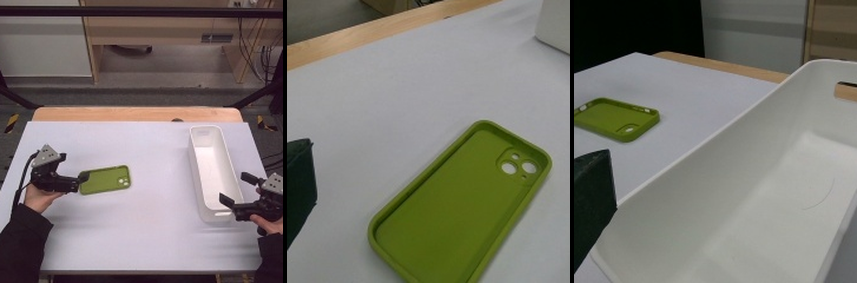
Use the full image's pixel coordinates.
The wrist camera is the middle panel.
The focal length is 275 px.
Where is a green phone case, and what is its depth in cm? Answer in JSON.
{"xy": [460, 205], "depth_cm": 20.8}
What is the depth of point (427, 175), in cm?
22.2
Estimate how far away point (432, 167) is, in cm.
22.2
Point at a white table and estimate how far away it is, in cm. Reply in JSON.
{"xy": [359, 94], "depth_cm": 30.0}
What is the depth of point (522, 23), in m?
0.438
